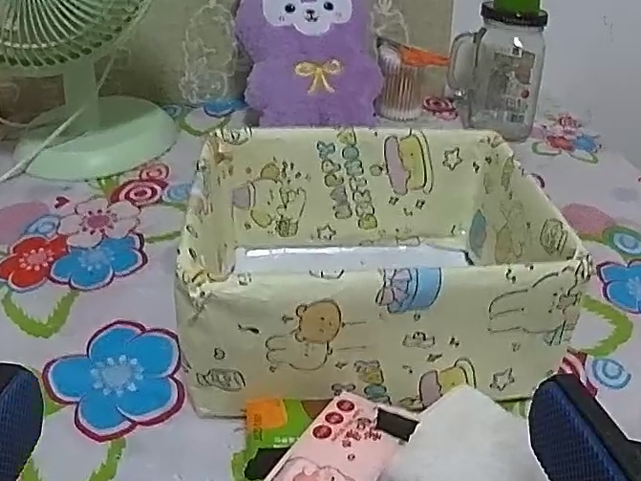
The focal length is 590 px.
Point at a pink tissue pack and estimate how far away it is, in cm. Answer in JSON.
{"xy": [325, 478], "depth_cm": 22.5}
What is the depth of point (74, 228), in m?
0.46
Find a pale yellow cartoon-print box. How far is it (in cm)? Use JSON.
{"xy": [376, 326], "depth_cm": 25.5}
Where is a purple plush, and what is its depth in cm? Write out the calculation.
Pixel: (309, 38)
Edge pixels: (242, 48), (371, 30)
Apparent size = sqrt((371 - 242)^2 + (48 - 30)^2) = 130 px
Physical size ≈ 13.3 cm
Distance = focal length * physical size / apparent size = 590 * 13.3 / 130 = 60.4 cm
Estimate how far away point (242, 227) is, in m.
0.40
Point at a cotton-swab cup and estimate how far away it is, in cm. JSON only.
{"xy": [399, 87], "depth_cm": 62.6}
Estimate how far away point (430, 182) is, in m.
0.39
